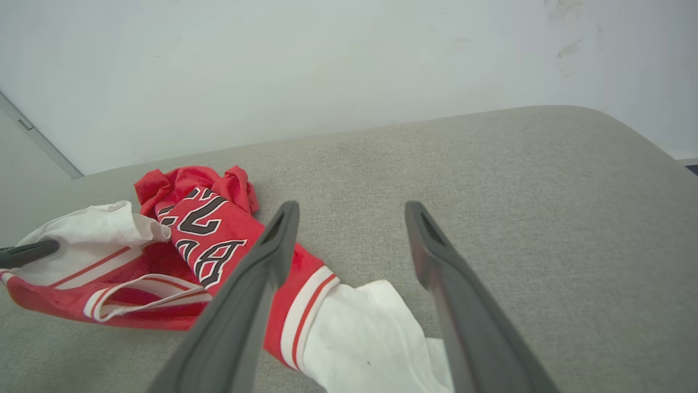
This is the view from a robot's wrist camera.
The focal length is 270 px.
- I want the one farther from the camera, the surface at [90, 78] or the surface at [553, 258].
- The surface at [90, 78]
- What is the depth value of the surface at [139, 260]? Report lengths in m.
- 0.240 m
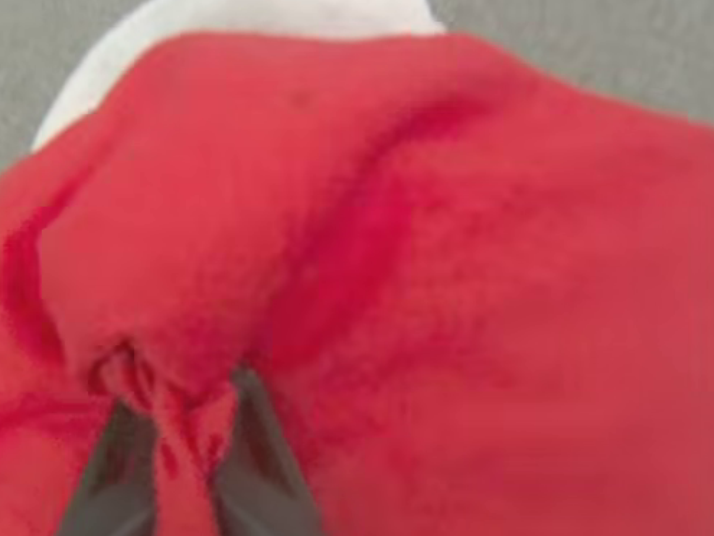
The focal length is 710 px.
- What is the depth value of the surface at [625, 18]? Report lengths in m.
- 0.219 m
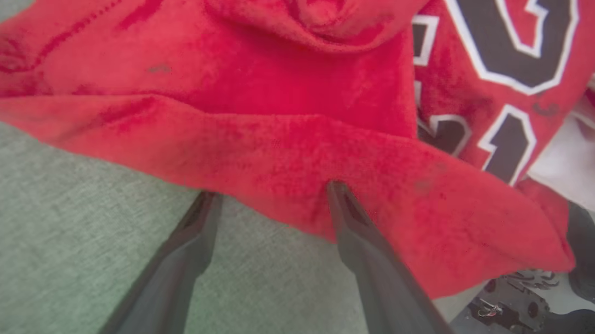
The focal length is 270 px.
- What is the depth value of the surface at [151, 16]? Report lengths in m.
- 0.085 m
